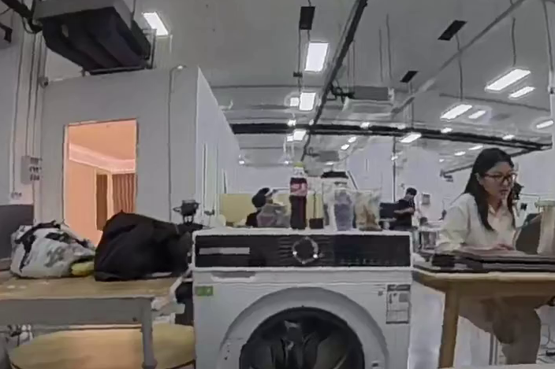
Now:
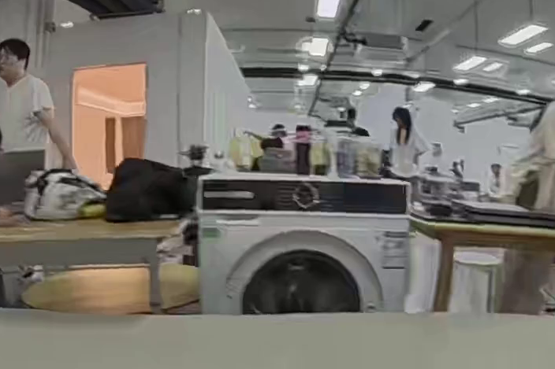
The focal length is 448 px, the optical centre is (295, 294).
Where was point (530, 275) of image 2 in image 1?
[533, 321]
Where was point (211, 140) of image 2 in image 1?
[203, 196]
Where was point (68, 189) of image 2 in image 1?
[56, 245]
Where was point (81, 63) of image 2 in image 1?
[73, 118]
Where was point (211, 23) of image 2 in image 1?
[201, 80]
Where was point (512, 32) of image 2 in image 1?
[497, 78]
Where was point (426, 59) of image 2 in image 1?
[412, 110]
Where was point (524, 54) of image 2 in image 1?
[508, 100]
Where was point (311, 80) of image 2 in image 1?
[299, 135]
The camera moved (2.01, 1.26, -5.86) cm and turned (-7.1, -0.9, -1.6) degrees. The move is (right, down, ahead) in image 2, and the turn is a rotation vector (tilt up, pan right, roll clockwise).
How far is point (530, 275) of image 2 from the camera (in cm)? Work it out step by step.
Match in image 1: (533, 321)
Lens distortion: too large to triangulate
Estimated depth ≈ 198.3 cm
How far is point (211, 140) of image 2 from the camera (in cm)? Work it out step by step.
Match in image 1: (203, 196)
Lens distortion: too large to triangulate
Estimated depth ≈ 594.8 cm
